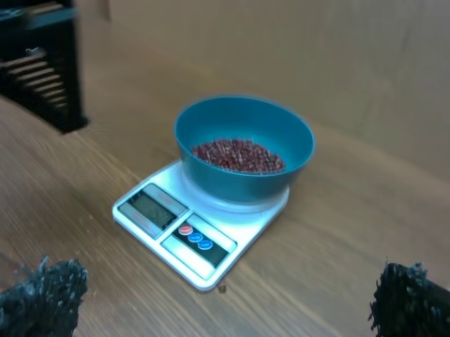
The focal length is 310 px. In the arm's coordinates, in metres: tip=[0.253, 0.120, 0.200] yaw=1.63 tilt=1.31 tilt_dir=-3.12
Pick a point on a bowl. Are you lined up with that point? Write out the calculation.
Bowl: at (217, 179)
Spot straight below the gripper: below the image
Error right in the image: about 0.000 m
Error up in the image: about 0.182 m
Image right, in the arm's axes = (cos(yaw), sin(yaw)) = (cos(1.63), sin(1.63)) = (-0.059, 0.998)
Image up, in the arm's axes = (-sin(yaw), cos(yaw)) = (-0.998, -0.059)
Move = error right * image right + error up * image up = 0.000 * (-0.059, 0.998) + 0.182 * (-0.998, -0.059) = (-0.182, -0.011) m
Target = tip + move = (0.253, 0.120) + (-0.182, -0.011) = (0.071, 0.109) m
Distance to move = sqrt((-0.182)^2 + (-0.011)^2) = 0.182 m
Lined up (within 0.02 m)? 0.182 >= 0.02, so no
